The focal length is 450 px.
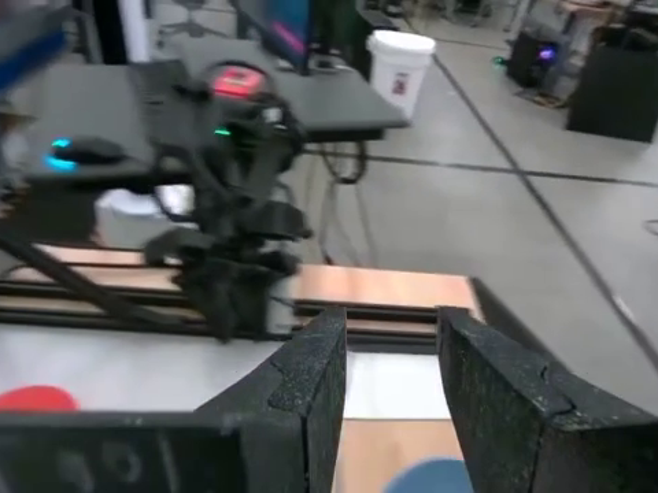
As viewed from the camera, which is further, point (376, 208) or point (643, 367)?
point (376, 208)

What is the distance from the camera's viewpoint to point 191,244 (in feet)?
1.320

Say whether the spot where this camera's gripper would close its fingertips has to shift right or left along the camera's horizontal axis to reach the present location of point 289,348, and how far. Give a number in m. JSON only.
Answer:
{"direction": "left", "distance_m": 0.023}

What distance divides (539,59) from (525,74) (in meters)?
0.212

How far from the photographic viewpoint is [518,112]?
4476 millimetres

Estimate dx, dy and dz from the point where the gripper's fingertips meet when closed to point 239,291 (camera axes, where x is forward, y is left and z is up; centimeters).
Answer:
(39.5, 11.6, -3.1)

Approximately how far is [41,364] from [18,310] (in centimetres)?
11.1

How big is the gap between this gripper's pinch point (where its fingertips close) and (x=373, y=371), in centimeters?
57.6

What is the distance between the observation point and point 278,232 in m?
0.456

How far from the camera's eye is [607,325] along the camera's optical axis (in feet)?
7.023

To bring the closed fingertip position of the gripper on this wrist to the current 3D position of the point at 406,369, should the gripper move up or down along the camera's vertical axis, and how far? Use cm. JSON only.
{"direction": "down", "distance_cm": 16.6}

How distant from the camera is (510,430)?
0.213 ft

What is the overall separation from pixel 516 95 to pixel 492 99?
0.405 m

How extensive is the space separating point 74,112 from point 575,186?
3370 millimetres

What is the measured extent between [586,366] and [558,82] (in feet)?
13.037

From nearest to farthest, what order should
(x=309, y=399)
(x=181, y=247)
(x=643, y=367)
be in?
(x=309, y=399) → (x=181, y=247) → (x=643, y=367)

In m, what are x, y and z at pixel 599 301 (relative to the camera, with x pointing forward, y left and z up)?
(2.280, -1.444, -0.296)

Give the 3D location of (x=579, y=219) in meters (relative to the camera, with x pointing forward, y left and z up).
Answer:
(2.936, -1.711, 0.183)

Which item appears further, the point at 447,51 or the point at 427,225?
the point at 447,51

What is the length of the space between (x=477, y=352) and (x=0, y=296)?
809mm

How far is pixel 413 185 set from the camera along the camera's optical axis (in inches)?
119.33

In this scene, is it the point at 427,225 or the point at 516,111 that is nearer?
the point at 427,225

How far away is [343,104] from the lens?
46.55 inches

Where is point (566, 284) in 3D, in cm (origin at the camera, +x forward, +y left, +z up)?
(236.1, -130.6, -20.7)

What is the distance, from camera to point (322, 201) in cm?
262.1

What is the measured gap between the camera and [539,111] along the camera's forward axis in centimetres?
459.0

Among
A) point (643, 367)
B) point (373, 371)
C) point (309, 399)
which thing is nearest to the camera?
point (309, 399)
